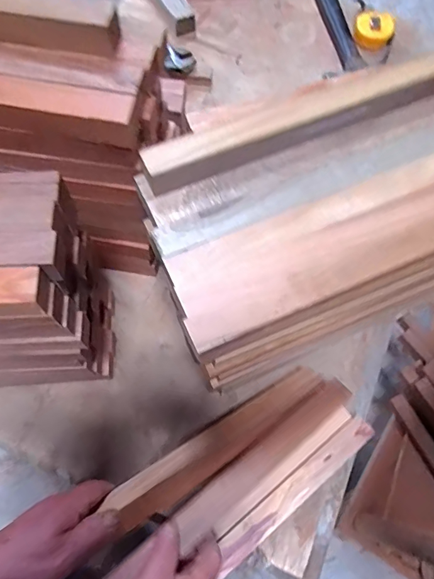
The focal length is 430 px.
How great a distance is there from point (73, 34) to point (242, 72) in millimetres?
482

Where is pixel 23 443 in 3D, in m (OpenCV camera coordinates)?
(-0.245, 0.195, 0.530)

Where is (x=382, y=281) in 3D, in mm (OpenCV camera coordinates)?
(154, -7, 402)

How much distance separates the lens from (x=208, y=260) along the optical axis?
37.3cm

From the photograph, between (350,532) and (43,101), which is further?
(350,532)

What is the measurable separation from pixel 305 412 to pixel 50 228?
1.087ft

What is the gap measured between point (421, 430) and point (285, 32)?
913mm

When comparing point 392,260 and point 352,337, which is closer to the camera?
point 392,260

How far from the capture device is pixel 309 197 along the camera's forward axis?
39.8 cm

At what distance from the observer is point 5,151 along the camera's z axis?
41.7cm

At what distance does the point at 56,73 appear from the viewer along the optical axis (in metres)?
0.367

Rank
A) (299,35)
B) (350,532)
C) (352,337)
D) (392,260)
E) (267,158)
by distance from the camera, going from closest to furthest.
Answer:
(392,260) < (267,158) < (352,337) < (299,35) < (350,532)

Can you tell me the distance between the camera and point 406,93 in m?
0.425

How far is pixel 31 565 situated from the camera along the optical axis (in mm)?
344

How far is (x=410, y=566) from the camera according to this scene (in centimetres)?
92.7

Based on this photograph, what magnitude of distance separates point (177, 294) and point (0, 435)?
34.8 centimetres

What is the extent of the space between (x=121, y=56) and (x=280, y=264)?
227mm

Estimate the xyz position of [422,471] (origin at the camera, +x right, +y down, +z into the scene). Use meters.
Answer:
(0.485, 0.430, 0.994)

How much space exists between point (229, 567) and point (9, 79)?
52.3 cm

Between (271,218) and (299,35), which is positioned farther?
(299,35)

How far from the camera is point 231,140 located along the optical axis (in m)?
0.393

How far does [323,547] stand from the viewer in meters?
0.502

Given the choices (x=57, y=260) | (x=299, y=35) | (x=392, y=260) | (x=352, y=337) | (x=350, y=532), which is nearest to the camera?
(x=57, y=260)
